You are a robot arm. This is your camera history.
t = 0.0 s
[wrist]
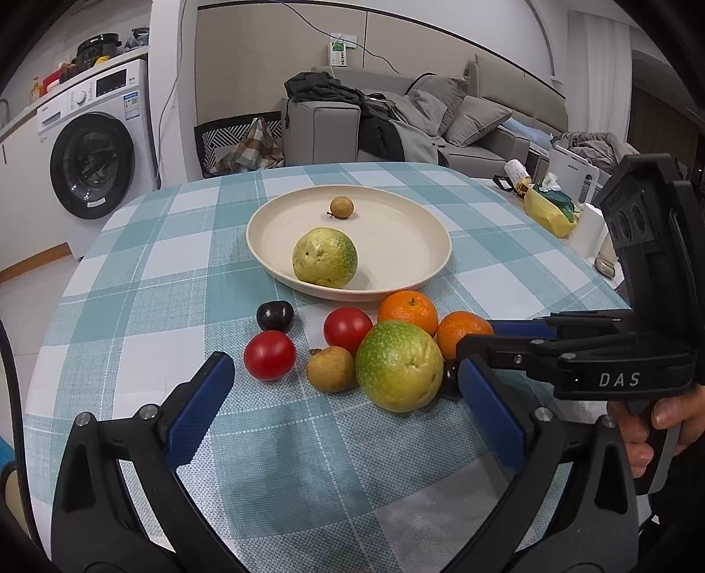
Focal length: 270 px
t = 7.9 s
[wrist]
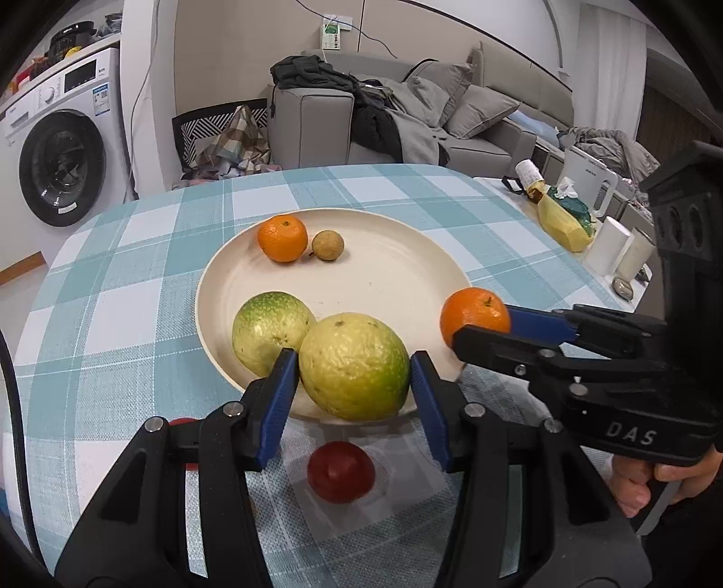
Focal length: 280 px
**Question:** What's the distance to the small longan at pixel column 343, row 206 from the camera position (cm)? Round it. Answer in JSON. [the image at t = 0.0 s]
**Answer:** {"estimate_cm": 30}

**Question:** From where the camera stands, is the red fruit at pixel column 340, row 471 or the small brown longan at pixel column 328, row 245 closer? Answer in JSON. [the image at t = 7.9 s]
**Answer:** {"estimate": "red fruit"}

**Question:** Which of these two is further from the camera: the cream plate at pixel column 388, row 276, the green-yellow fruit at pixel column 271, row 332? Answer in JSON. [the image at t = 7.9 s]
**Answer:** {"estimate": "cream plate"}

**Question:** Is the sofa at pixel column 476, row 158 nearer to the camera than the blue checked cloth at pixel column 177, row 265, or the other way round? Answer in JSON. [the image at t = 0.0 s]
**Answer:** {"estimate": "blue checked cloth"}

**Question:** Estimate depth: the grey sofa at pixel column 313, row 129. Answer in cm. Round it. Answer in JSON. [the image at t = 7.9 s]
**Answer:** {"estimate_cm": 78}

